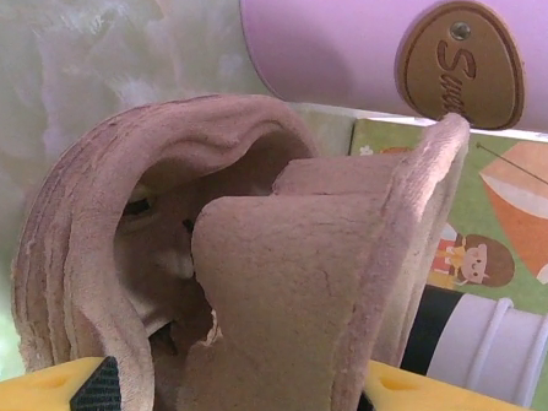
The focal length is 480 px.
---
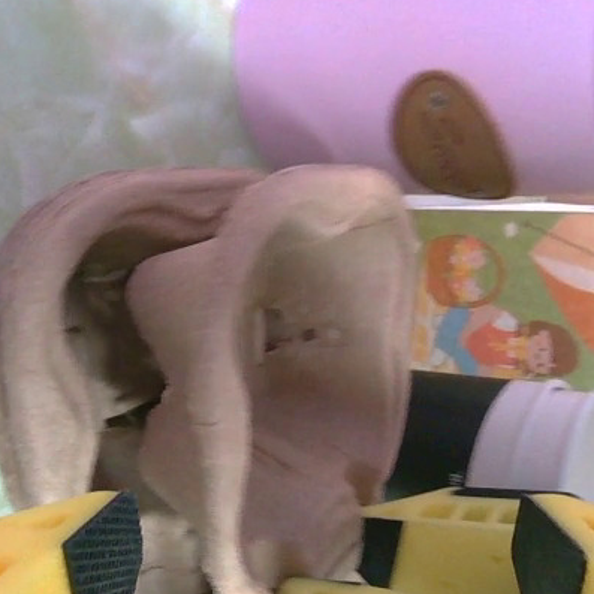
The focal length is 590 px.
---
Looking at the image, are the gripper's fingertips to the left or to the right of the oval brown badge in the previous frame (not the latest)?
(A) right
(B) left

B

